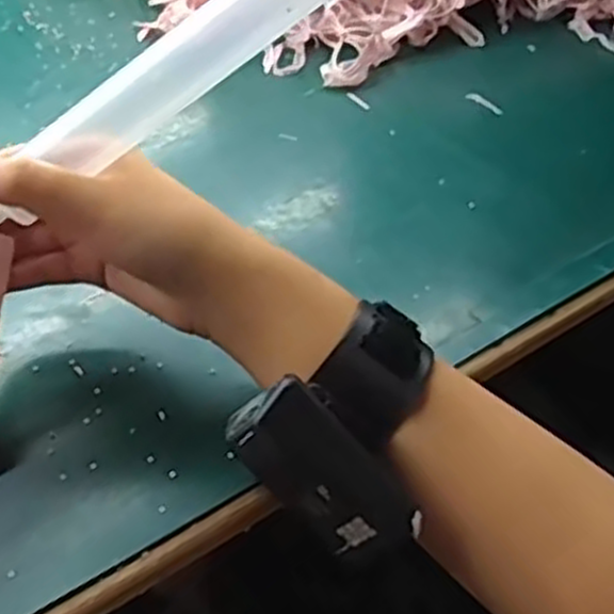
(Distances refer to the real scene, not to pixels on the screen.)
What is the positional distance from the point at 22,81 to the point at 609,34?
44.1cm

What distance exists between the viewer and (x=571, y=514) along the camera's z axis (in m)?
0.312

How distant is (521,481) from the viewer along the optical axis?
12.46 inches

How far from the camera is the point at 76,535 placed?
1.019 feet

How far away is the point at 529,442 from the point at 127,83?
0.205 metres

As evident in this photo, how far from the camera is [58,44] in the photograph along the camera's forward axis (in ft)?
1.918

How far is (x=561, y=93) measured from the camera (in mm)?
599

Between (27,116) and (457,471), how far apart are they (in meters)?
0.348

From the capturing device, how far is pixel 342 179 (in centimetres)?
49.0

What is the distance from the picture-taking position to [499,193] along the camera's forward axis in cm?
49.8

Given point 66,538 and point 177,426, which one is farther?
point 177,426

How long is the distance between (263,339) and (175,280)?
0.041 m

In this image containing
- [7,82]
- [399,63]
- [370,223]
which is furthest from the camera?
[399,63]

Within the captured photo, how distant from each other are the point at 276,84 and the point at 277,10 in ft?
0.886

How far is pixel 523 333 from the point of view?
414mm

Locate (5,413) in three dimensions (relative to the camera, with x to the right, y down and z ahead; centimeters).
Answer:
(-12.6, 4.4, 35.2)

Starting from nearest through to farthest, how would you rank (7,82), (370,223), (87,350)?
(87,350)
(370,223)
(7,82)

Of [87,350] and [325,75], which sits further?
[325,75]

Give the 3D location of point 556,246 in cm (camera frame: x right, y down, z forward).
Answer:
(13.3, -3.3, 46.3)

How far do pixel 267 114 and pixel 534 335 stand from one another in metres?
0.229

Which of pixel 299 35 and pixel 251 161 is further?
pixel 299 35

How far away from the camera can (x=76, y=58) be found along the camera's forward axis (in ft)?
1.878

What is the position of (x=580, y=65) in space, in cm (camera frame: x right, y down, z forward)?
(20.1, -17.8, 63.3)
